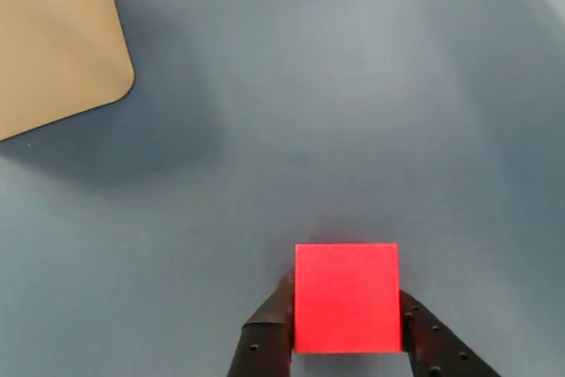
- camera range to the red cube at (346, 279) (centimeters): 13.3
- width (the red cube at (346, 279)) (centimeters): 3.3
